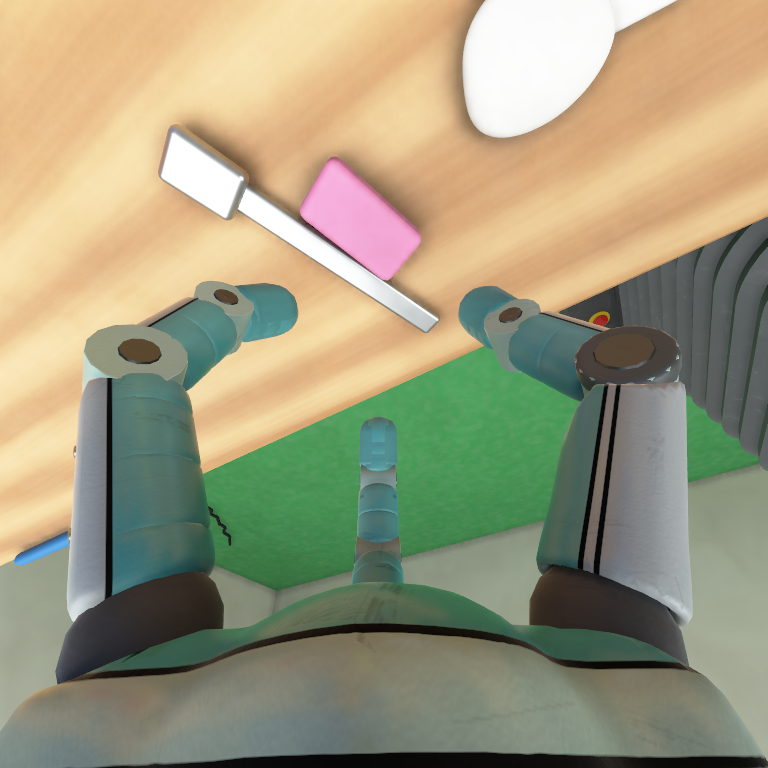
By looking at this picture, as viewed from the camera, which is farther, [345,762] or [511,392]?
[511,392]

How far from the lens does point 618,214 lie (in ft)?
0.50

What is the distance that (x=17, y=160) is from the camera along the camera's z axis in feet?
0.44

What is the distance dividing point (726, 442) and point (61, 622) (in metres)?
3.21

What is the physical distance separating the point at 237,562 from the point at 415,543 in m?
1.24

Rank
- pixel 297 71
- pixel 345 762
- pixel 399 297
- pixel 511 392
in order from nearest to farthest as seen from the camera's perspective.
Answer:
pixel 345 762 → pixel 297 71 → pixel 399 297 → pixel 511 392

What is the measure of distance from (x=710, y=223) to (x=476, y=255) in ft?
0.36

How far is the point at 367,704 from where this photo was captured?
0.02 metres

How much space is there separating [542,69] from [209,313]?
0.13 metres

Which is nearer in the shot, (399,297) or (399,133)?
(399,133)

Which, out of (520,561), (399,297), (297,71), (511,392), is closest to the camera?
(297,71)

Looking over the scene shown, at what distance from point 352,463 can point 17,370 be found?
141.8cm

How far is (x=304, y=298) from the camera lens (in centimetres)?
17.7

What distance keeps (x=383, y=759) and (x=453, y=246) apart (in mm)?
170

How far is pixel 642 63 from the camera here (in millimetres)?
120

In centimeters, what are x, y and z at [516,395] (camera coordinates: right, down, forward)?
(52.2, 4.5, 129.9)

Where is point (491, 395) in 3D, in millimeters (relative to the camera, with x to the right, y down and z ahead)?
(422, 45, 1297)

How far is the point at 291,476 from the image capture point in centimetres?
162.4

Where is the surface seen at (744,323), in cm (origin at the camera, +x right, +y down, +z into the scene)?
(47.2, -7.9, 43.2)

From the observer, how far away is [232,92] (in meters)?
0.12

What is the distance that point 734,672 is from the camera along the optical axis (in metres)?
1.28

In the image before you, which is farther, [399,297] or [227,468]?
[227,468]

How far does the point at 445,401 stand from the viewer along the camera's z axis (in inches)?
51.67
